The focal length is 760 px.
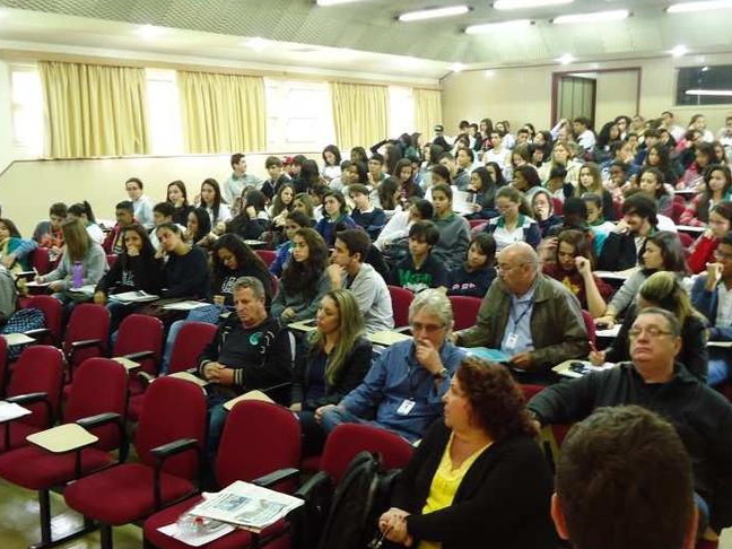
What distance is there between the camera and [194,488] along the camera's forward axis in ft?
10.3

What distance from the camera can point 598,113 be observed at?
50.7 ft

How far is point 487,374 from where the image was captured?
2.28 m

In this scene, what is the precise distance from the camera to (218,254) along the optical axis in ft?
16.8

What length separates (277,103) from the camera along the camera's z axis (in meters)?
13.2

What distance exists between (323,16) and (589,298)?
27.5ft

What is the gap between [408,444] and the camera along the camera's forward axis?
8.84 ft

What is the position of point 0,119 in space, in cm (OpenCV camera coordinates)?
(-447, -190, 906)

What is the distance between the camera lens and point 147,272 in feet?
18.7

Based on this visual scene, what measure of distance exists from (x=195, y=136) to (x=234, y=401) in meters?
9.00

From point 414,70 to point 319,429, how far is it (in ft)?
43.7

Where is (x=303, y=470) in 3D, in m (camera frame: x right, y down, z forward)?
(-0.27, 0.84, 3.25)

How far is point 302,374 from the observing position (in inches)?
147

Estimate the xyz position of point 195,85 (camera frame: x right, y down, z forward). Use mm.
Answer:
(-2615, -2904, 11560)

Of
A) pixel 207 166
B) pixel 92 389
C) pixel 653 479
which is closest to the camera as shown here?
pixel 653 479

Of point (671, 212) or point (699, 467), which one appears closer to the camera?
point (699, 467)

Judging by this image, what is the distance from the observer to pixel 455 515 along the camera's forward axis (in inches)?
85.5

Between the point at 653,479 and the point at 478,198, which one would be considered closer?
the point at 653,479

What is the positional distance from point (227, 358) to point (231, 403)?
650 mm

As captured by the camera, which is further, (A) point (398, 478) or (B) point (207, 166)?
(B) point (207, 166)

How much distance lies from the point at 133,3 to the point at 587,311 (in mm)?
6746

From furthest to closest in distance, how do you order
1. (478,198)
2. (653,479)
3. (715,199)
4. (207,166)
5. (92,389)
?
(207,166) > (478,198) > (715,199) > (92,389) > (653,479)

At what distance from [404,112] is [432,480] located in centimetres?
1446
